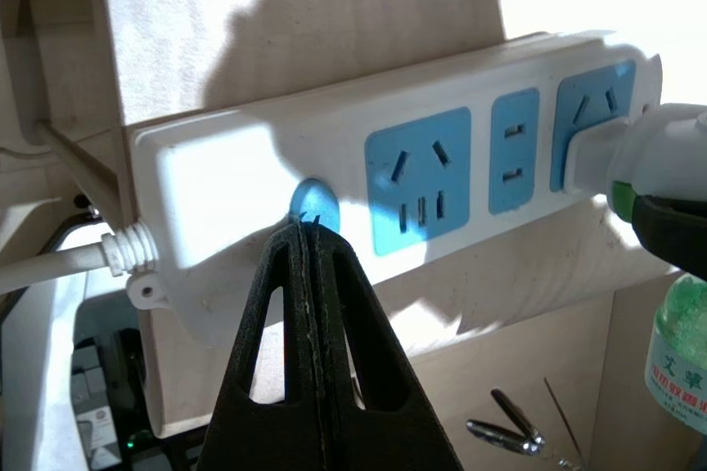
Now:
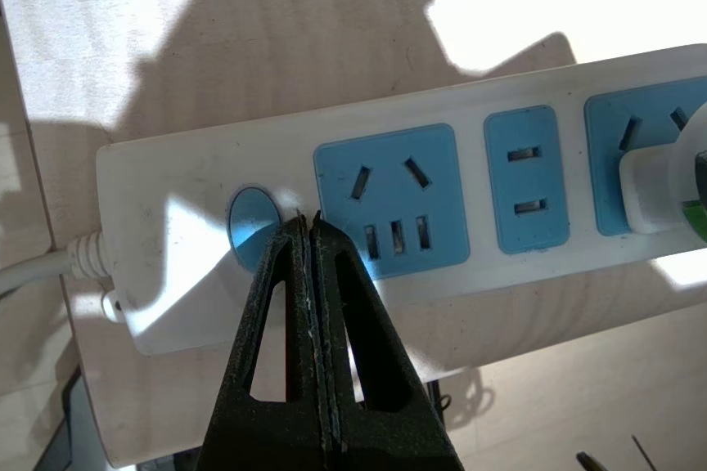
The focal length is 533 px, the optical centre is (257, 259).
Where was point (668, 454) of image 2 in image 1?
[529, 378]
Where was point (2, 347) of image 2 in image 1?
out of view
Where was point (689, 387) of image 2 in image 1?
[552, 323]
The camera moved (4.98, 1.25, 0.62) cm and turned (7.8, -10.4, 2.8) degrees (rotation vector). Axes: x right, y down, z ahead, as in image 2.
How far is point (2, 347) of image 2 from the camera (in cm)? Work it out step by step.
In image 1: out of view, so can't triangulate
Estimated depth ≈ 86.5 cm
